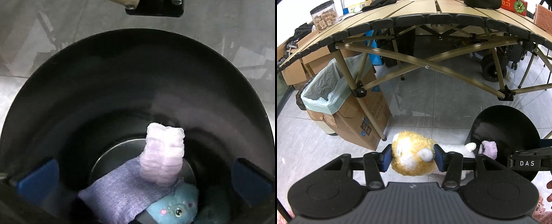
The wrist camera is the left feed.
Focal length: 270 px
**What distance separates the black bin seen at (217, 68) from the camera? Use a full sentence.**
In camera coordinates, the black bin seen at (217, 68) has a depth of 9.0 in.

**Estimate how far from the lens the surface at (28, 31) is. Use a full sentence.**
The estimated depth of the surface at (28, 31) from the camera is 23.7 in.

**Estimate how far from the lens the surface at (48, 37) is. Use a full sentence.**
In this image, the depth of the surface at (48, 37) is roughly 23.2 in.

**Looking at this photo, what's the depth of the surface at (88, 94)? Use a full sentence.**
The range from the camera to the surface at (88, 94) is 11.2 in.

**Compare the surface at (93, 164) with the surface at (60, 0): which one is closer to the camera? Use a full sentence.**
Of the surface at (93, 164) and the surface at (60, 0), the shallower in depth is the surface at (93, 164).

